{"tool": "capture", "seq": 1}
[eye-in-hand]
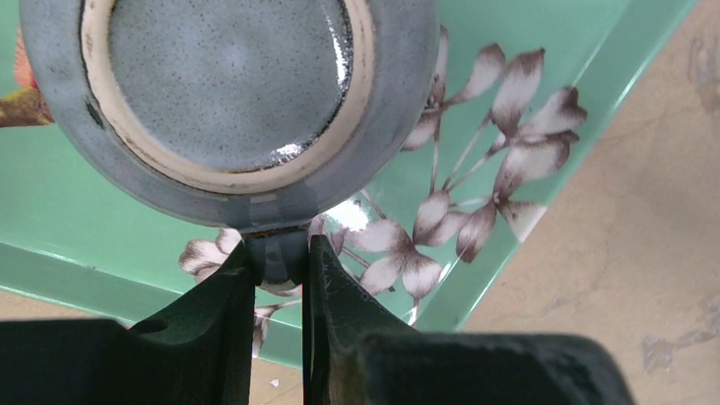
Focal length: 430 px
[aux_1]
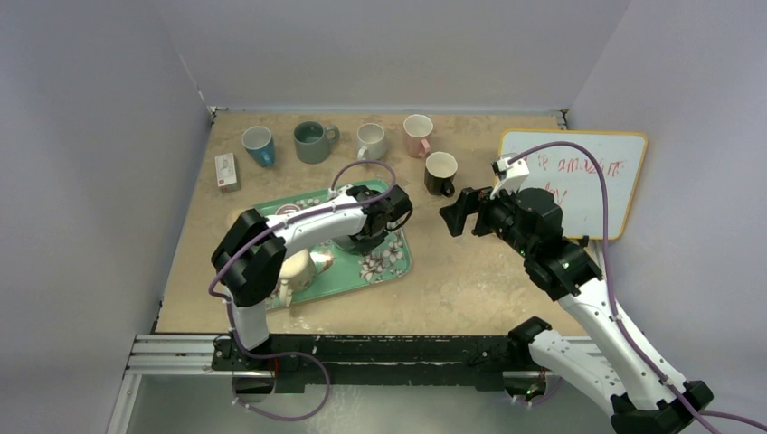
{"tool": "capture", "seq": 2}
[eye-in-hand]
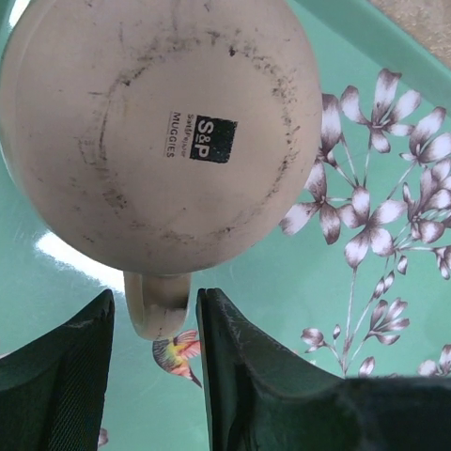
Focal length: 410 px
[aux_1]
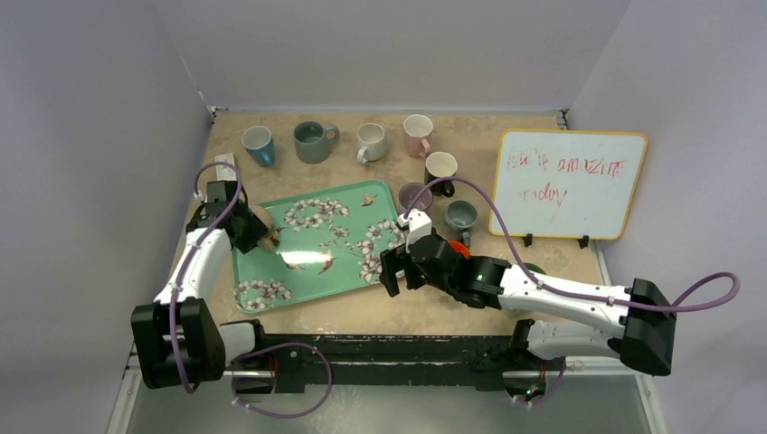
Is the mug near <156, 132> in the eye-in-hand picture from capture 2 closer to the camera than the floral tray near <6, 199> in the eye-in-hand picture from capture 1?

yes

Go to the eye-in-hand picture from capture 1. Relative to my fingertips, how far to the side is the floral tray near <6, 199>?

left 12.5 cm

